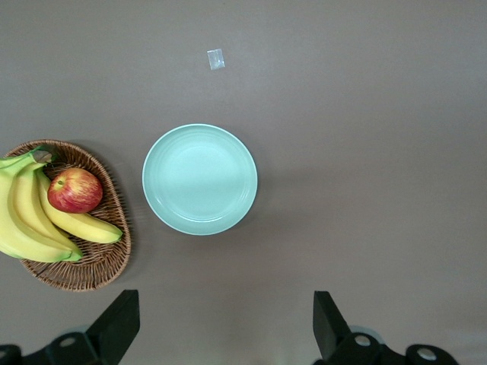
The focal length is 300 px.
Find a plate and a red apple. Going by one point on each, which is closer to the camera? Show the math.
Plate: at (198, 171), depth ≈ 52.8 cm
Red apple: at (74, 192), depth ≈ 45.7 cm
Depths: 45.7 < 52.8
Answer: red apple
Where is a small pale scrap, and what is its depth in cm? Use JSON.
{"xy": [215, 56], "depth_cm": 49.0}
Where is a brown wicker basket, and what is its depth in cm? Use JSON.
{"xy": [103, 261], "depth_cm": 55.0}
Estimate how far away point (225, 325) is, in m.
0.606
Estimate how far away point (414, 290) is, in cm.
60.3
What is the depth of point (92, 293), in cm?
57.9
